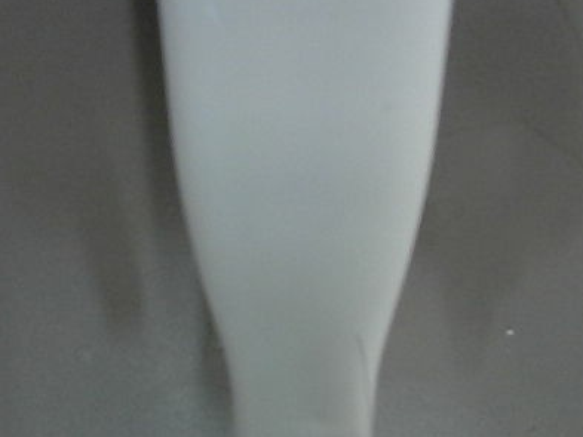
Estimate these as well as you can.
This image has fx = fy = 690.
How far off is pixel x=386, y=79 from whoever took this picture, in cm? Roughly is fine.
14 centimeters
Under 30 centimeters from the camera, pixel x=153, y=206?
Yes
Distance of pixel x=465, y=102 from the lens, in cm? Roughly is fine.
15 centimeters
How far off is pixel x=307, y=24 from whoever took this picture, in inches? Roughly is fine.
5 inches
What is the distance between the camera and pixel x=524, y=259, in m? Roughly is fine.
0.17 meters
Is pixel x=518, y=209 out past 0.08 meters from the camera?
Yes
